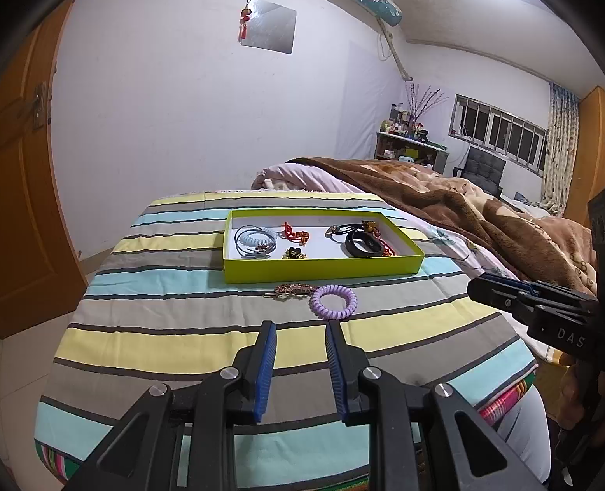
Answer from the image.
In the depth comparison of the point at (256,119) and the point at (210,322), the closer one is the point at (210,322).
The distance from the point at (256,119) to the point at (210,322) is 1476mm.
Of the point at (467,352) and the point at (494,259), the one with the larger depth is the point at (494,259).
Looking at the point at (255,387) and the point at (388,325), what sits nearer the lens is the point at (255,387).
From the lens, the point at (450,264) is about 372mm away.
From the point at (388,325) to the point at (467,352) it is 107mm.
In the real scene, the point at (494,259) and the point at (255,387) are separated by 710mm, point to point.
